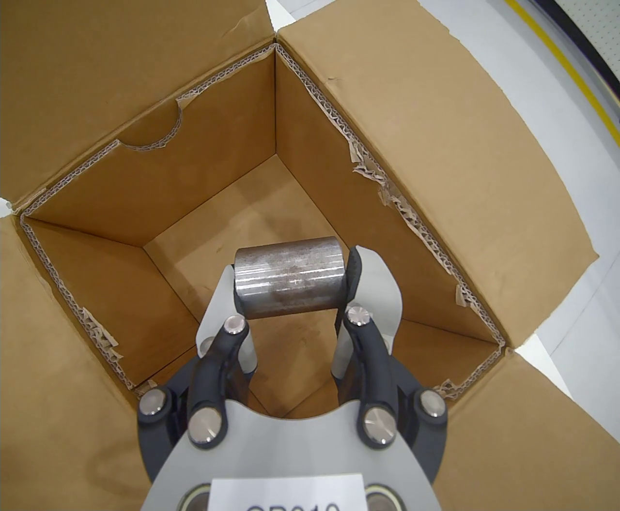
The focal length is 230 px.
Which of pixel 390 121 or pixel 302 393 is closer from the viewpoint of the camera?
pixel 390 121

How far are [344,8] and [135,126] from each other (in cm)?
19.1

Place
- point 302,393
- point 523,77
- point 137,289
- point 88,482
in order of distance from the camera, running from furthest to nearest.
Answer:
point 523,77 > point 302,393 > point 137,289 > point 88,482

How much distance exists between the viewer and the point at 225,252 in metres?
0.305

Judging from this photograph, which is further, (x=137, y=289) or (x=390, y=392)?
(x=137, y=289)

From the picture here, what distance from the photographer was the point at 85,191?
17.8 cm

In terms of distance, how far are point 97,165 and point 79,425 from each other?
0.174 m

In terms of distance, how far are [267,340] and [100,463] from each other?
189 mm

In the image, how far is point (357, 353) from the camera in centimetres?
7.6

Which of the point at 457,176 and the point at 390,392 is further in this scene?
the point at 457,176

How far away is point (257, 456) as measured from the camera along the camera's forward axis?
0.052 meters

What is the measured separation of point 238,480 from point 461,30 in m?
1.864

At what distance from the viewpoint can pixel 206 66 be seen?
0.163 m

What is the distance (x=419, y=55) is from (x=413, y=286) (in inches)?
8.02

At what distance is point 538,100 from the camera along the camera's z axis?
44.11 inches

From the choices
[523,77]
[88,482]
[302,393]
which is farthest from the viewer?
[523,77]

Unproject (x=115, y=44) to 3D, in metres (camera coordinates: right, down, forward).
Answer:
(-0.111, -0.126, 0.125)

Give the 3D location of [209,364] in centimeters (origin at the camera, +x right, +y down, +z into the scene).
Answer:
(-2.8, 3.4, 7.1)

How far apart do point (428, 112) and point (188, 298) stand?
0.318 metres

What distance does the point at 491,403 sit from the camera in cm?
15.6

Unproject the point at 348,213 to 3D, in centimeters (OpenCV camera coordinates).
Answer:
(5.1, -4.4, 25.8)

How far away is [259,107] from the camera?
22.3cm

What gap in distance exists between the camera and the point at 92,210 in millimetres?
197
